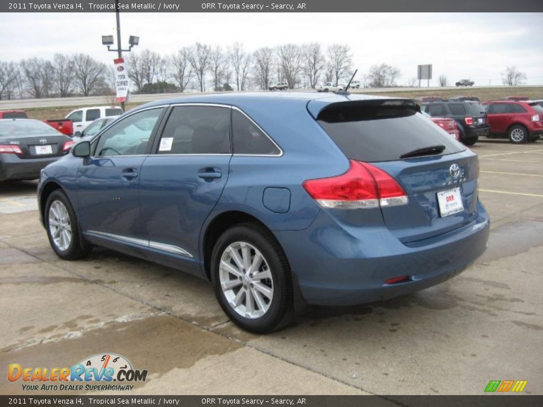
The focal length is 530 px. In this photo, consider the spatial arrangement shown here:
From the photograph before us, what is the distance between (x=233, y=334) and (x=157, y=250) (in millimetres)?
1097

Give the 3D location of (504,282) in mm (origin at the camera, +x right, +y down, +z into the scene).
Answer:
(2057, 702, 4715)

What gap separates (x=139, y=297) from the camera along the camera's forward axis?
14.8ft

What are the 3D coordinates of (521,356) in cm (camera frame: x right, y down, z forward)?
(156, 95, 333)

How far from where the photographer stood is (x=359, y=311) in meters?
4.13

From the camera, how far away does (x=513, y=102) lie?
20438mm

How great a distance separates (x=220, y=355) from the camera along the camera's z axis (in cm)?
342

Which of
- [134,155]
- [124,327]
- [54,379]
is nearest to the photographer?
[54,379]

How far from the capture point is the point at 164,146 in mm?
4402

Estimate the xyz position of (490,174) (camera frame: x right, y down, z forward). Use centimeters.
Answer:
(488, -64, 1189)

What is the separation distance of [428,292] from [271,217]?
1836 mm

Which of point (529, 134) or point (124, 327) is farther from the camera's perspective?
point (529, 134)

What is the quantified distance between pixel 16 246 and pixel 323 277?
4.52m

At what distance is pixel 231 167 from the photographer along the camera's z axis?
3.78 meters

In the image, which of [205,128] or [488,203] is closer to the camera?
[205,128]

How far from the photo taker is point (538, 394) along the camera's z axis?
2.90 meters

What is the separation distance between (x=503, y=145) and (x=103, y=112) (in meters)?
16.3

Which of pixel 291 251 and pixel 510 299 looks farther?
pixel 510 299

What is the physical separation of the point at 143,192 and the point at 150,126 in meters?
0.64

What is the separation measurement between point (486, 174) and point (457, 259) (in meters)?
9.24

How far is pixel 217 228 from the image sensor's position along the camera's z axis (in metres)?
3.93

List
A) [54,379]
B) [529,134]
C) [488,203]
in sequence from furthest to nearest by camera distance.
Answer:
[529,134] → [488,203] → [54,379]

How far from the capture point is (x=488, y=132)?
20641 millimetres
